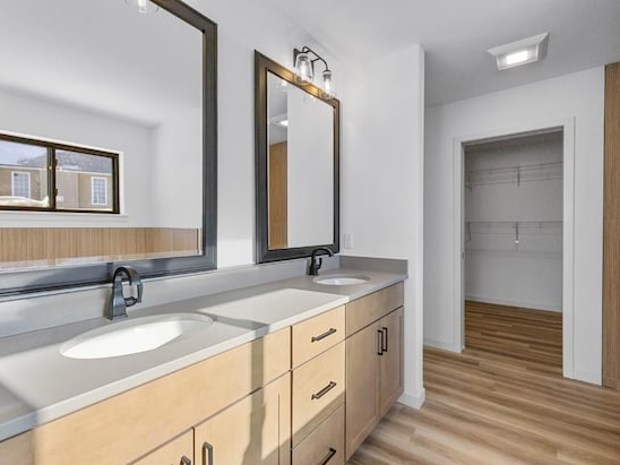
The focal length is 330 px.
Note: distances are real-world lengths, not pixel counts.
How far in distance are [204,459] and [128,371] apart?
361 mm

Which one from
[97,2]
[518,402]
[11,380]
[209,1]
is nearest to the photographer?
[11,380]

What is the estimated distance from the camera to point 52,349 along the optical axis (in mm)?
890

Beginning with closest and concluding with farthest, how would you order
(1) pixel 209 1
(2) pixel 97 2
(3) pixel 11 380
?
(3) pixel 11 380 < (2) pixel 97 2 < (1) pixel 209 1

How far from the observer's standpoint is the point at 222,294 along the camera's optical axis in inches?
61.3

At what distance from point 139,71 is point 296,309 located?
1159 mm

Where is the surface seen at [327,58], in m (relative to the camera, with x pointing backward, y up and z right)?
(-2.33, 1.23, 0.13)

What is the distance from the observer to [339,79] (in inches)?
96.9

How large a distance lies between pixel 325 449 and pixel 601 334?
239 centimetres

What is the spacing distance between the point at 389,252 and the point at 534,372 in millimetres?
1611

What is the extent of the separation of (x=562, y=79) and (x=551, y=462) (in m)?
2.68

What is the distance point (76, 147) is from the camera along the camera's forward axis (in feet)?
3.83

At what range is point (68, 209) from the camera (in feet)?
3.70

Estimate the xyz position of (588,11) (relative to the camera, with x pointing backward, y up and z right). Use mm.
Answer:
(-1816, 1246, 1577)

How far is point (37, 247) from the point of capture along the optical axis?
1.07m

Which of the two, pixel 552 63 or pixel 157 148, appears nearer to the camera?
pixel 157 148

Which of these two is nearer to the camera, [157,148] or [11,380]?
[11,380]

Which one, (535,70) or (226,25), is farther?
(535,70)

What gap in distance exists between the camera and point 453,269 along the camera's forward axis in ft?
10.1

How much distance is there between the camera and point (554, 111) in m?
2.62

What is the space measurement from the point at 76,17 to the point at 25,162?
1.78ft

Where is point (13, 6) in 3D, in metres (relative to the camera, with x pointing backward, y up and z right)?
(-1.03, 0.69, -0.91)

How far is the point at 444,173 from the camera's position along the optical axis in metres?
3.12
